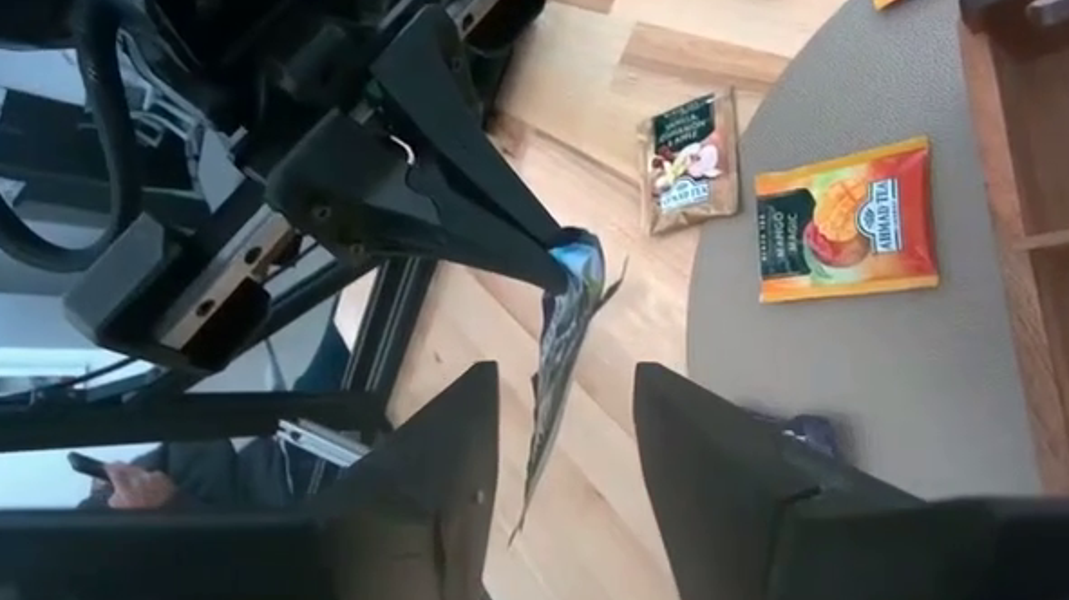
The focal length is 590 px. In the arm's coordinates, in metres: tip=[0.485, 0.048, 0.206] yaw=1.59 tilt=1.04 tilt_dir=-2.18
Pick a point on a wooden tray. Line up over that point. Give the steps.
Wooden tray: at (1030, 29)
Spot straight below the gripper: (968, 388)
Gap right in the picture ≈ 0.040 m
Gap up in the picture ≈ 0.119 m
Picture right, in the arm's axes = (cos(yaw), sin(yaw)) = (cos(1.59), sin(1.59)) = (-0.019, 1.000)
Picture up, in the arm's axes = (-sin(yaw), cos(yaw)) = (-1.000, -0.019)
Move = gap right * picture right + gap up * picture up = 0.040 * (-0.019, 1.000) + 0.119 * (-1.000, -0.019) = (-0.120, 0.038) m
Goal = tip + move = (0.485, 0.048) + (-0.120, 0.038) = (0.365, 0.086) m
Distance to move = sqrt((-0.120)^2 + 0.038^2) = 0.126 m
Lined up before moving (within 0.02 m)? 0.126 >= 0.02, so no
